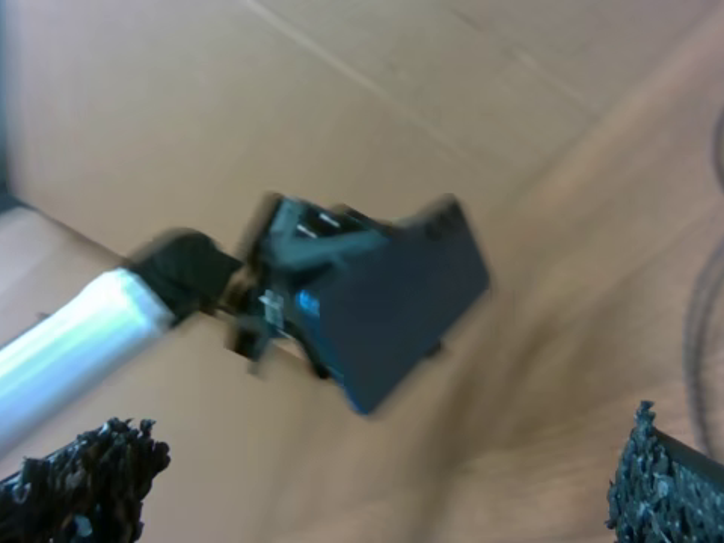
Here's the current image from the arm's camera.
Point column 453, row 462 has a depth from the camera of 46.0 centimeters.
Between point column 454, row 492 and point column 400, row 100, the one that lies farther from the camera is point column 400, row 100.
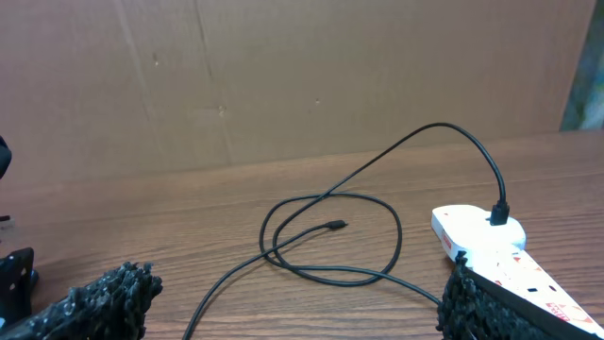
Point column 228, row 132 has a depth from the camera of 62.1 centimeters.
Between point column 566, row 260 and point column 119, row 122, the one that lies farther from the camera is point column 119, row 122.
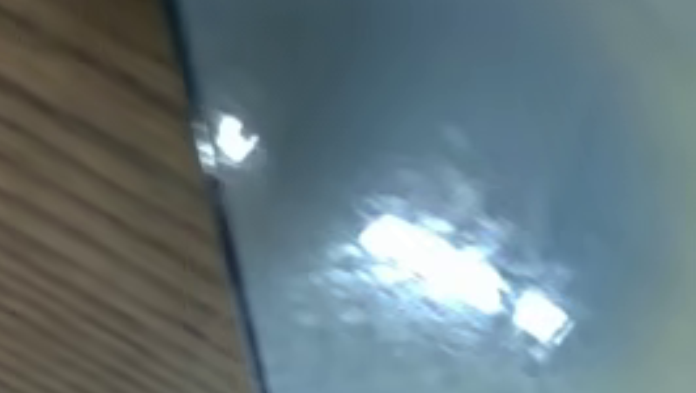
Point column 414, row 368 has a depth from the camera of 12.1 centimeters.
